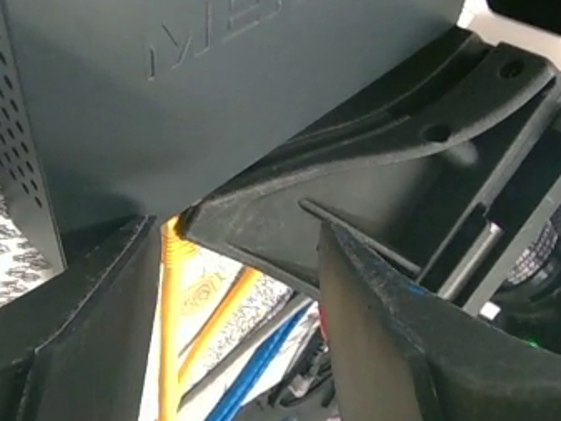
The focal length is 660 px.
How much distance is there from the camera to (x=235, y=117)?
0.15m

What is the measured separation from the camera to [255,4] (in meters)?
0.13

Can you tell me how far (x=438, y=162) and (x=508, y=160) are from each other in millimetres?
21

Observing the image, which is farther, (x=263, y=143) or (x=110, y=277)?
(x=263, y=143)

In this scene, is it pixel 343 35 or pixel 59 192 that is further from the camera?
pixel 343 35

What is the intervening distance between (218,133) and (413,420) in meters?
0.10

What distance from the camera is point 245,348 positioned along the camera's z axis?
320mm

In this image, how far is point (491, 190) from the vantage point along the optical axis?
20.8 cm

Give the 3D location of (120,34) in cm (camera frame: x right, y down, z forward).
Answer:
(-2.7, -3.0, 10.9)

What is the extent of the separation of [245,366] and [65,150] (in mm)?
245

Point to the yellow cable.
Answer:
[168, 381]

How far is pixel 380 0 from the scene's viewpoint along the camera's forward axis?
176 millimetres

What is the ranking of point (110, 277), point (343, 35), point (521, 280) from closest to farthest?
point (110, 277), point (343, 35), point (521, 280)

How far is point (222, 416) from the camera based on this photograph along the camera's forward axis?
34.6cm

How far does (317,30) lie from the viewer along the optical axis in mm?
159

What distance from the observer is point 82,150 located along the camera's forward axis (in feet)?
0.39

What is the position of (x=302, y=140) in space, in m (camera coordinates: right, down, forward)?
(0.006, -0.021, 0.193)

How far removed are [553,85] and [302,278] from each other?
3.79 inches
